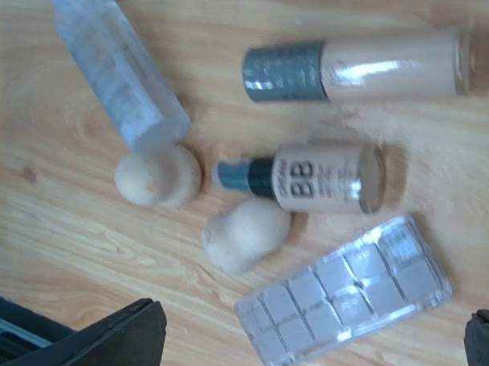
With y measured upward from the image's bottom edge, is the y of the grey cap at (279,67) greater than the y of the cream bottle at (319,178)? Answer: yes
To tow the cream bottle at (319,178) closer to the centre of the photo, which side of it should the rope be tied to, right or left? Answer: left
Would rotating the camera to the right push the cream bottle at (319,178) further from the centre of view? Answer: no
